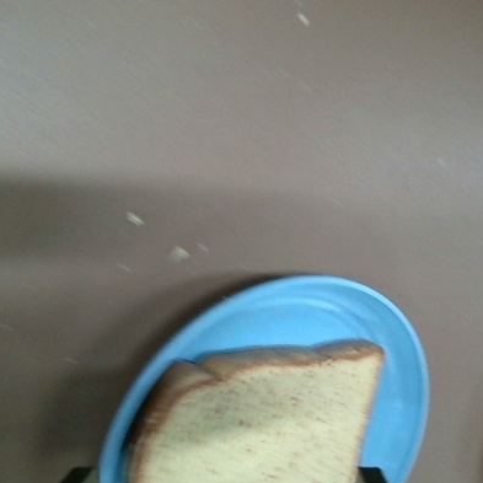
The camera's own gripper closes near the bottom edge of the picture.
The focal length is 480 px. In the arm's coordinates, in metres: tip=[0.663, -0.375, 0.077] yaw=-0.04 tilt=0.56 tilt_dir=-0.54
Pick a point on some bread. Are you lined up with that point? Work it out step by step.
Bread: at (247, 441)
Where the gripper would land: (170, 399)
Offset right in the picture ~ 0.036 m
Offset up in the picture ~ -0.035 m
Picture right, in the arm's axes = (cos(yaw), sin(yaw)) = (cos(-0.04), sin(-0.04)) = (0.999, -0.040)
Picture up, in the arm's axes = (-sin(yaw), cos(yaw)) = (0.040, 0.999)
Move = offset right * picture right + offset up * picture up = 0.036 * (0.999, -0.040) + (-0.035) * (0.040, 0.999) = (0.035, -0.036) m
Goal = tip + move = (0.663, -0.375) + (0.035, -0.036) = (0.698, -0.411) m
Distance to move = sqrt(0.035**2 + (-0.036)**2) = 0.050 m
Lined up (within 0.02 m)? 0.050 >= 0.02, so no
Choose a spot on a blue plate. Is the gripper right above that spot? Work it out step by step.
Blue plate: at (296, 310)
Where the gripper would land: (170, 399)
Offset right in the picture ~ 0.075 m
Offset up in the picture ~ 0.024 m
Picture right, in the arm's axes = (cos(yaw), sin(yaw)) = (cos(-0.04), sin(-0.04)) = (0.999, -0.040)
Picture up, in the arm's axes = (-sin(yaw), cos(yaw)) = (0.040, 0.999)
Move = offset right * picture right + offset up * picture up = 0.075 * (0.999, -0.040) + 0.024 * (0.040, 0.999) = (0.076, 0.021) m
Goal = tip + move = (0.663, -0.375) + (0.076, 0.021) = (0.739, -0.354) m
Distance to move = sqrt(0.076**2 + 0.021**2) = 0.079 m
Lined up (within 0.02 m)? 0.079 >= 0.02, so no
